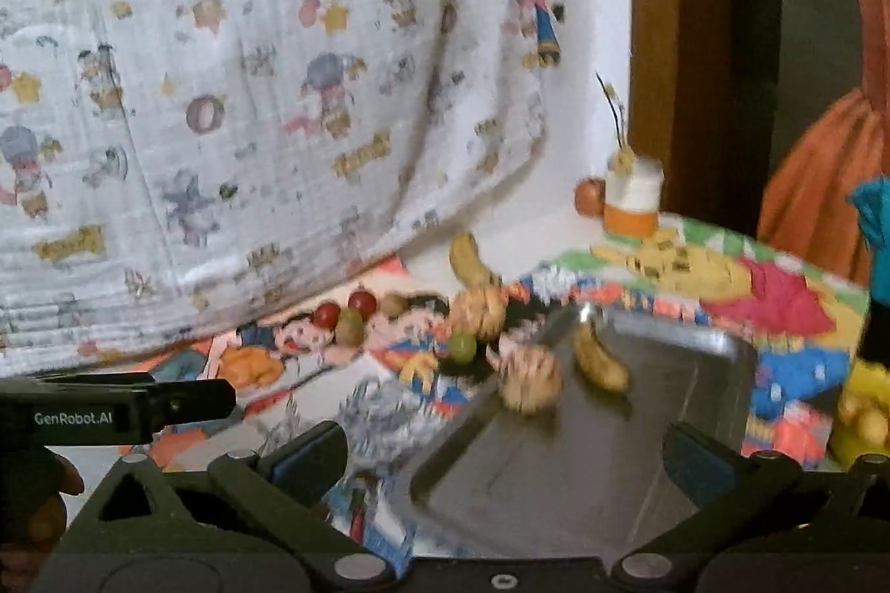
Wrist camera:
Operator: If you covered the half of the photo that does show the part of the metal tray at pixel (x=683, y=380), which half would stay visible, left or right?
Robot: Left.
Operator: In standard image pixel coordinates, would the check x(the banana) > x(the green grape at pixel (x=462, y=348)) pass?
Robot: Yes.
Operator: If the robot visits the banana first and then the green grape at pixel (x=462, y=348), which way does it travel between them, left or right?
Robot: Left.
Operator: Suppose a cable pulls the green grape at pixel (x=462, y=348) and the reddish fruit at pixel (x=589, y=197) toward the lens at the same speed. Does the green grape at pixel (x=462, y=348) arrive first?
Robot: Yes.
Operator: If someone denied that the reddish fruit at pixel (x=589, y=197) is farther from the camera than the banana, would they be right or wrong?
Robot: Wrong.
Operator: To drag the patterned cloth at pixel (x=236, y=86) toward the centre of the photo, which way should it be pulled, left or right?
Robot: Right.
